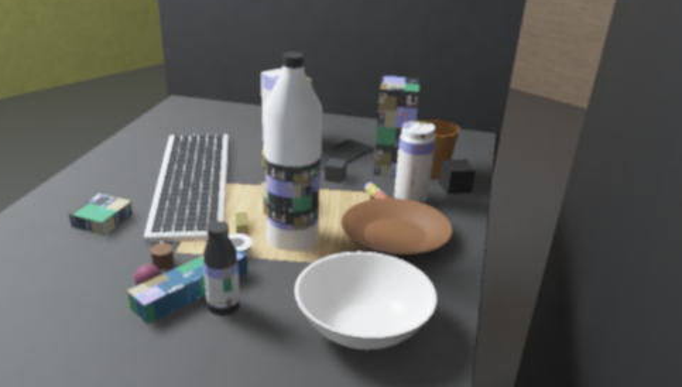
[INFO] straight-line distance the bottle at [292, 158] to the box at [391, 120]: 13.5 in
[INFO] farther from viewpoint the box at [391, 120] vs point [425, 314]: the box at [391, 120]
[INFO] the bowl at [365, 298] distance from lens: 35.5 in
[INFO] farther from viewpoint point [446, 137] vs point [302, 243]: point [446, 137]
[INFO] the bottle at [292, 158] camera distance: 37.0 in
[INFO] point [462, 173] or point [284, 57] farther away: point [462, 173]
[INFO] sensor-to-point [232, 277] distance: 33.1 in
